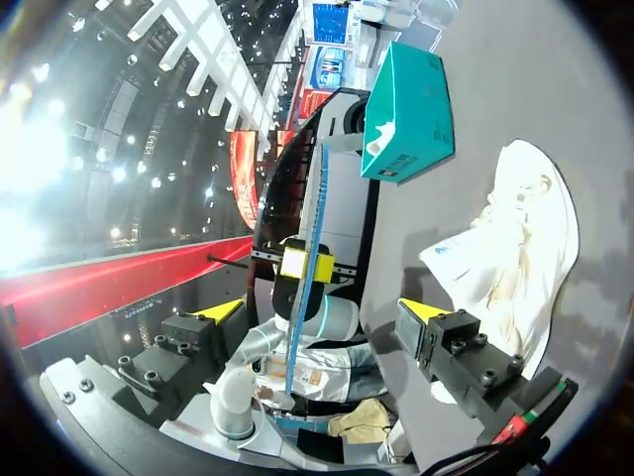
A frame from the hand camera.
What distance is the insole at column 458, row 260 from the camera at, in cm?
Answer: 13.1 centimetres
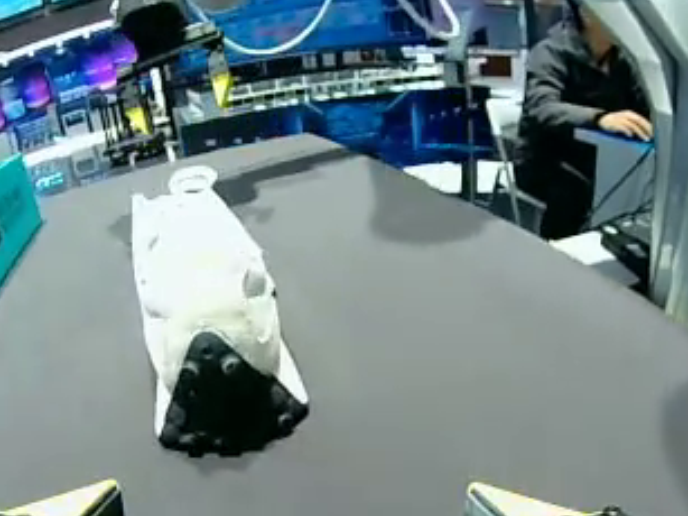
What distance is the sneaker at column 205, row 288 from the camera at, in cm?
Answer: 21.8 centimetres
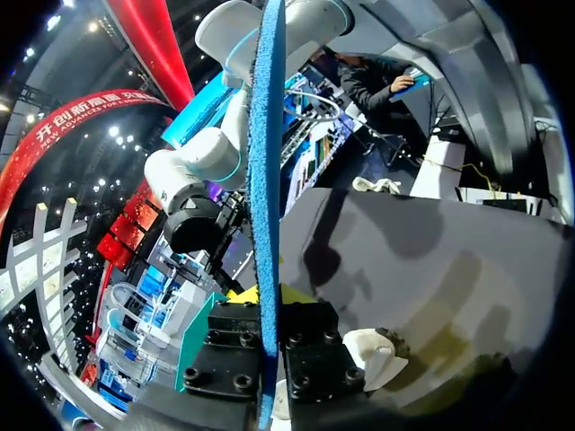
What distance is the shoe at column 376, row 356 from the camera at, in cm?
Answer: 15.9 centimetres
